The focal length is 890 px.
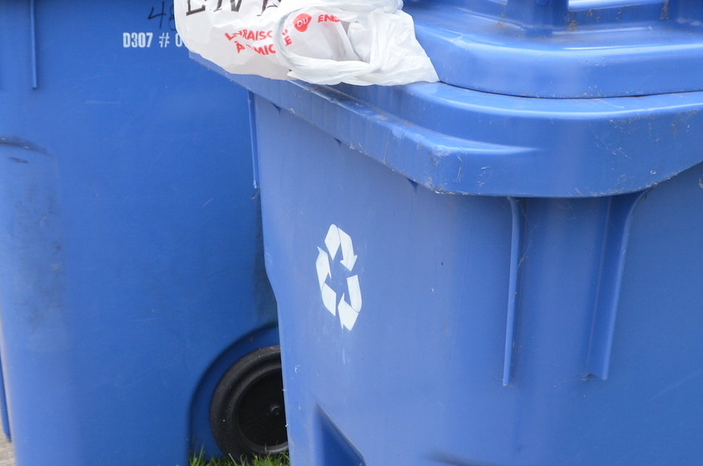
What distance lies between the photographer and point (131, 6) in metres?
2.43

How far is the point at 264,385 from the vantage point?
2.95 m

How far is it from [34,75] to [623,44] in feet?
5.71

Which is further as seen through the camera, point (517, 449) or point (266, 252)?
point (266, 252)

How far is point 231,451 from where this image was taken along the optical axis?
117 inches

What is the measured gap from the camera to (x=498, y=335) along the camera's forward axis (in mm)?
1188

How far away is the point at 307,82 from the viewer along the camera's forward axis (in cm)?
136

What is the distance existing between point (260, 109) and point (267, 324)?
1215 mm

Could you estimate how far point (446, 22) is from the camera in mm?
1318

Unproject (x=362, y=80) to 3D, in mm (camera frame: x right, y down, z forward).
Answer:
(15, -205, 1203)

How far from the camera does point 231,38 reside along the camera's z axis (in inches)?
52.8

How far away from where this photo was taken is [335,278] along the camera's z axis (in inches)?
60.6

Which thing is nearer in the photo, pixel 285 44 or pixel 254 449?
pixel 285 44

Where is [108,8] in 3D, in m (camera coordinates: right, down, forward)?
(-0.65, -0.60, 2.41)

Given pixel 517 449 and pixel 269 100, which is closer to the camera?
pixel 517 449

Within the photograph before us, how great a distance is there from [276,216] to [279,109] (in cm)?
22

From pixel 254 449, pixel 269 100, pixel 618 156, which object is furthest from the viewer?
pixel 254 449

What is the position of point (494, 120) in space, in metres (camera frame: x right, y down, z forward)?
(0.17, -0.14, 1.08)

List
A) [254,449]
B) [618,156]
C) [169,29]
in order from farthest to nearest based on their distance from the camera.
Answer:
[254,449] > [169,29] > [618,156]

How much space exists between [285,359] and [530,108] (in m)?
0.98

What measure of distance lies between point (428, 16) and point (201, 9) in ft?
1.15

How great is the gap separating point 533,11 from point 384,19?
0.21m

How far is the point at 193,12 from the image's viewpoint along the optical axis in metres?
1.40
